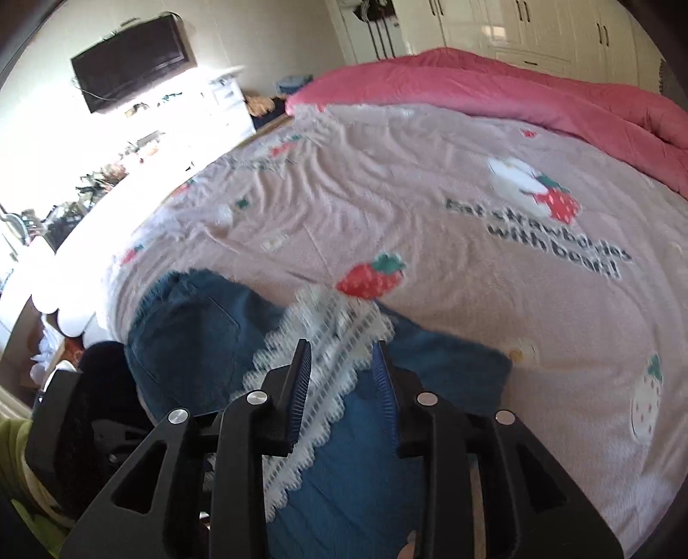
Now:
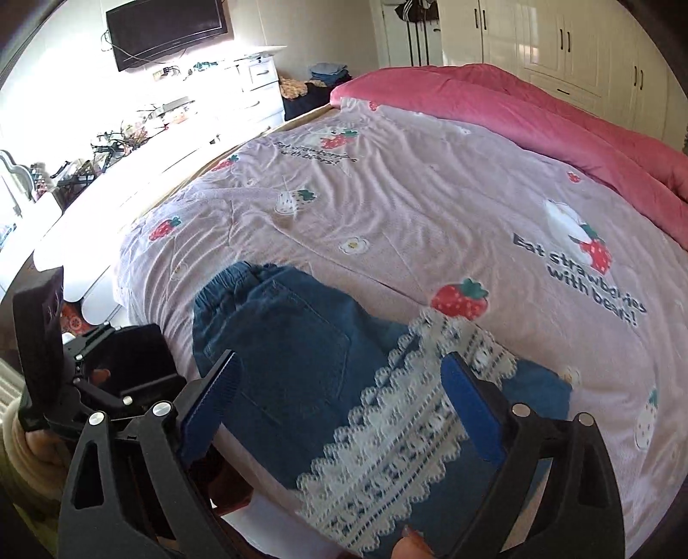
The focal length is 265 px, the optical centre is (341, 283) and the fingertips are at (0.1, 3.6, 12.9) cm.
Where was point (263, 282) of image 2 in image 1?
[177, 285]
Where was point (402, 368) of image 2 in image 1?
[277, 350]
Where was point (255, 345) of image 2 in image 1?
[165, 339]
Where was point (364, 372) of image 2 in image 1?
[248, 357]
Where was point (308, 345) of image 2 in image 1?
[208, 336]
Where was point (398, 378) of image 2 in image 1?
[272, 359]
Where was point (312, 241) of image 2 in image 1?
[241, 244]
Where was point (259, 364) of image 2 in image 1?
[169, 356]
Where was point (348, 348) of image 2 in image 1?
[237, 335]
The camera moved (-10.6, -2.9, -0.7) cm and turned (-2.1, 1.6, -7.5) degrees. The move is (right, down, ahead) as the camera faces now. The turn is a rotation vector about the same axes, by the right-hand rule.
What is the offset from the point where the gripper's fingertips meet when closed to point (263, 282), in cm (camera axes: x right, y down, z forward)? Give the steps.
In image 1: (177, 285)
Lens distortion: too large to triangulate
Estimated depth ≈ 25.2 cm
Right of the camera ≈ -7.7 cm
Down from the camera ≈ -0.1 cm
Offset = (right, down, depth) − fingertips = (-7.7, -0.1, 25.2) − (0.1, 3.6, 12.9) = (-7.8, -3.7, 12.3) cm
Is that point where the fingertips would close? no
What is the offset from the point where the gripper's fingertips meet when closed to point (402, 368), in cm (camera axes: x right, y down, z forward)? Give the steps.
In image 1: (277, 350)
Lens distortion: small
Without the rotation = (277, 350) rotated by (2.1, -1.6, 7.5) degrees = (262, 331)
Disparity in x = 262 − 402 = -140 px
Pixels from centre = 262 − 341 = -79 px
Depth = (focal length × move right − pixels from centre × move ahead) ÷ disparity = (265 × (-10.6) − (-79) × (-0.7)) ÷ (-140) = (-2809 − 55.3) ÷ (-140) = -2864.3 ÷ (-140) = 20.5 cm
Right of the camera ≈ 5.0 cm
Down from the camera ≈ 7.0 cm
Offset = (right, down, depth) − fingertips = (5.0, 7.0, 20.5) − (0.1, 3.6, 12.9) = (4.9, 3.4, 7.6) cm
Is that point where the fingertips would close? no
